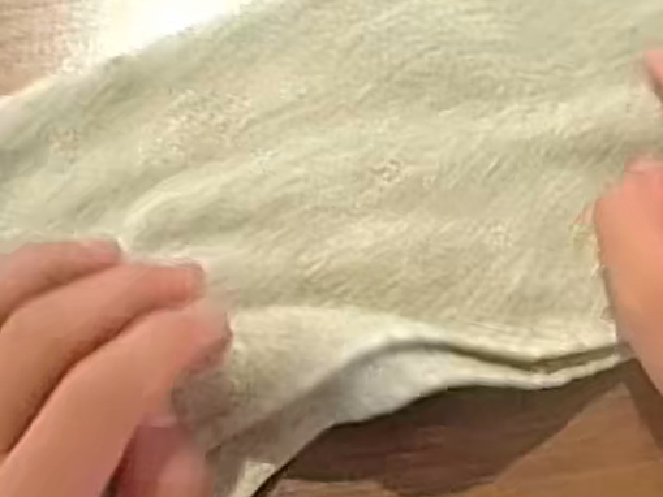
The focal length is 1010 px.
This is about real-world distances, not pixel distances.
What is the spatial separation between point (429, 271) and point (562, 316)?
41 millimetres

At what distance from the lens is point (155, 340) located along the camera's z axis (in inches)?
9.95

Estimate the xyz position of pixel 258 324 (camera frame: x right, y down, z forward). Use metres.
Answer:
(-0.019, 0.020, 0.275)

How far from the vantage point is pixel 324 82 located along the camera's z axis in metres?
0.328

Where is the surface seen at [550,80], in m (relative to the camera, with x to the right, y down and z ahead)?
(0.072, -0.055, 0.326)

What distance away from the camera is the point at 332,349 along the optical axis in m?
0.266

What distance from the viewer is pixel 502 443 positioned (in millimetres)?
292

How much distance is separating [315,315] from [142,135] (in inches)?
3.61

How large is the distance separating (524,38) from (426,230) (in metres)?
0.078

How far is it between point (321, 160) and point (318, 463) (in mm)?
92

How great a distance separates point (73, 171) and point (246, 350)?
0.092 meters

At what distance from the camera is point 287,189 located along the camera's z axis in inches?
12.34

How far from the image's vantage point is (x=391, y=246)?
303 mm

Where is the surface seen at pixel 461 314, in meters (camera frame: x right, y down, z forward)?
(0.039, 0.019, 0.296)

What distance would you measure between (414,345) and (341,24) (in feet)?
0.400

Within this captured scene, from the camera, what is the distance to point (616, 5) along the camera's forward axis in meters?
0.338

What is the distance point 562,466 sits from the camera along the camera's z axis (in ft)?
0.947

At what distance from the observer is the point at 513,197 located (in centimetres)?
31.0
